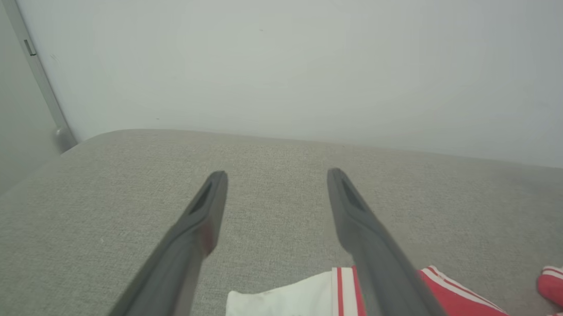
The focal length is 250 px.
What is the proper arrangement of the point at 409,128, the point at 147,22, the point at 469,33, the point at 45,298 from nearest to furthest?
the point at 45,298, the point at 469,33, the point at 147,22, the point at 409,128

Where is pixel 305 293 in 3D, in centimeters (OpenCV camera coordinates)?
(2.0, 11.5, 21.1)

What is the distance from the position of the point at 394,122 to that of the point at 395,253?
594 millimetres

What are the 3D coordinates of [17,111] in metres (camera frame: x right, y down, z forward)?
(-0.619, -0.109, 0.573)

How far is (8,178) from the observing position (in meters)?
0.57

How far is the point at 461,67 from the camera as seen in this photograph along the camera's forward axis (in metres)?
0.52

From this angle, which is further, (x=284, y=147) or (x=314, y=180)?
(x=284, y=147)

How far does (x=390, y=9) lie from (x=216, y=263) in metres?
0.53

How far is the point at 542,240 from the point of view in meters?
0.27

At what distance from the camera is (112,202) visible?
0.30 m

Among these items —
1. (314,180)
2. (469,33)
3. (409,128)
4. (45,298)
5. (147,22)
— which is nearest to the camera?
(45,298)

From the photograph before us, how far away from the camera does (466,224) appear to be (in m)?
0.28

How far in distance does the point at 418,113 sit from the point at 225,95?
1.509 feet

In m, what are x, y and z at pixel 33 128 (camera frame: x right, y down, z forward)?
(-0.620, -0.074, 0.617)

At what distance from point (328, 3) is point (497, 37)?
351 mm

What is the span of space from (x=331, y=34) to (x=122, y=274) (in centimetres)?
52.2

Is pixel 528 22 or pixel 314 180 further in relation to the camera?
pixel 528 22

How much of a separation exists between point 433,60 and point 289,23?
1.031 feet

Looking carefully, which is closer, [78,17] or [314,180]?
[314,180]

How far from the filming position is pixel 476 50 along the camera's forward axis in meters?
0.50

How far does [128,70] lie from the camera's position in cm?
60.2

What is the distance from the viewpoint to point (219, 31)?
53.3 cm

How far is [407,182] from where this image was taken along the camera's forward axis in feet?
1.14
